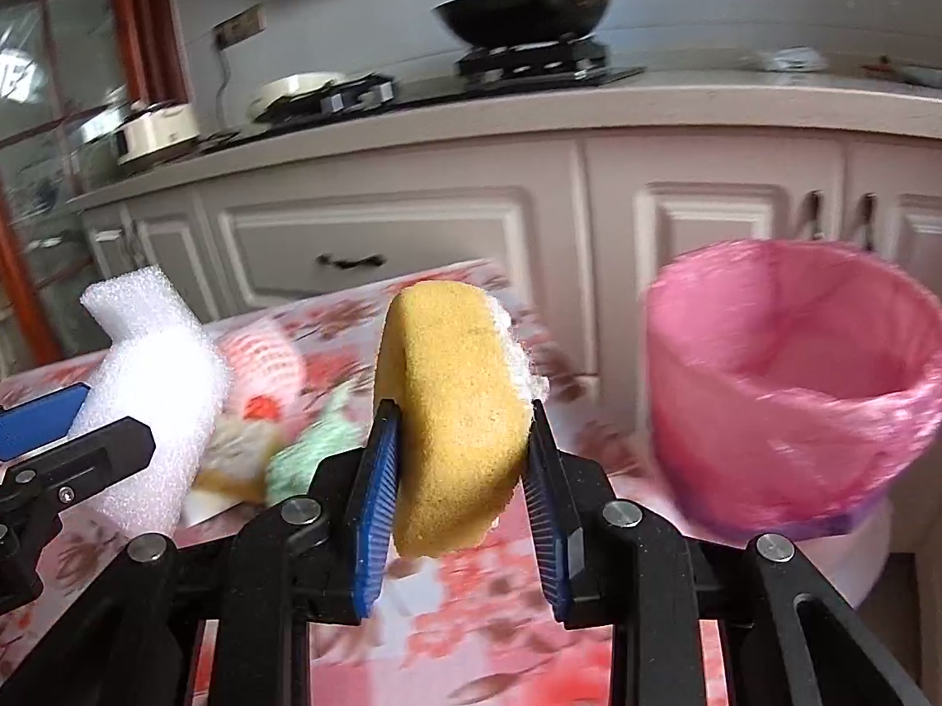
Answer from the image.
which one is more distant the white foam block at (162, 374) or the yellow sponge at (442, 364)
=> The white foam block
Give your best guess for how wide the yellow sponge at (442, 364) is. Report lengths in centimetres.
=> 2.8 centimetres
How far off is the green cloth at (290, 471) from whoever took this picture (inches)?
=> 9.9 inches
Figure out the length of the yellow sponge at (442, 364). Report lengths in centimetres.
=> 7.1 centimetres
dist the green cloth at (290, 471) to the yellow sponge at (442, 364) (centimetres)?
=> 18.1 centimetres
